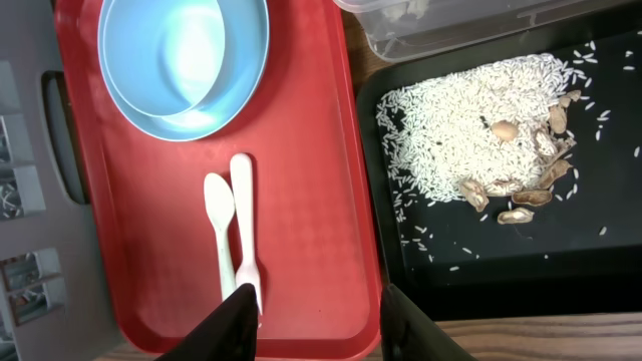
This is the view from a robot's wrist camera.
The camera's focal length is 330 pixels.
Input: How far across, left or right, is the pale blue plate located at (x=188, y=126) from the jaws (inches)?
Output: Left by 5 inches
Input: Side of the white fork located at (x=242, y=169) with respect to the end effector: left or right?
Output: Left
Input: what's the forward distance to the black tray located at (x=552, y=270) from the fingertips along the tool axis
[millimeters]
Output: 124 millimeters
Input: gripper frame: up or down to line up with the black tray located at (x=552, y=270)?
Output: Down
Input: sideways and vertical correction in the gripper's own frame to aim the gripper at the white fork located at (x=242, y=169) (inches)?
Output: Left by 3 inches, then down by 2 inches
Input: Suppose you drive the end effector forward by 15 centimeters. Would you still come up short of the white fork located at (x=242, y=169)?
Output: Yes
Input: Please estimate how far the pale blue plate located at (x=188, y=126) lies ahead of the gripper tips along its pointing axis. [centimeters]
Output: 23 centimeters
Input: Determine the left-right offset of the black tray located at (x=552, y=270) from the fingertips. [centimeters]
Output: Right by 18 centimeters
